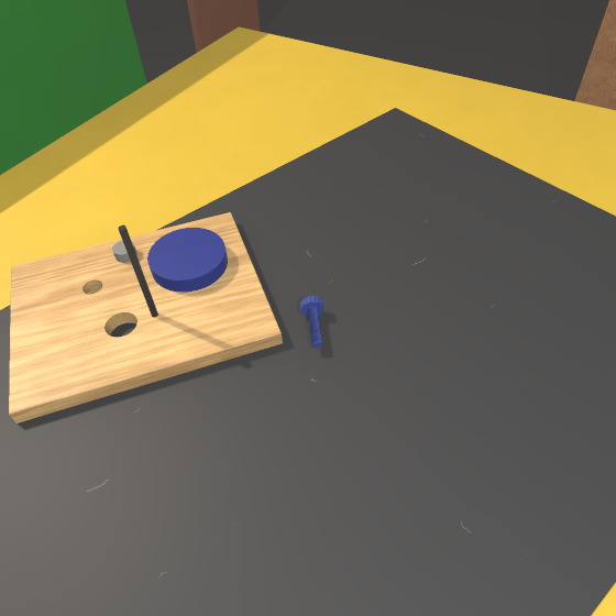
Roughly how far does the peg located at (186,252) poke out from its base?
1.1 cm
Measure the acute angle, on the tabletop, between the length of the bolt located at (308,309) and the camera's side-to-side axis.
84°
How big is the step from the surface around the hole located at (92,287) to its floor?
0.7 cm
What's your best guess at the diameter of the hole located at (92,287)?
1.3 cm
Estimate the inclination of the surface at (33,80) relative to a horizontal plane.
90°
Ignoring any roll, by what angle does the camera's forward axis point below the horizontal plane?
48°
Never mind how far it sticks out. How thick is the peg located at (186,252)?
5.0 cm
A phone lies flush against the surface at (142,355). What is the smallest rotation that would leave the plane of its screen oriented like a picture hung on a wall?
90°
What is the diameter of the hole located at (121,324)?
1.9 cm
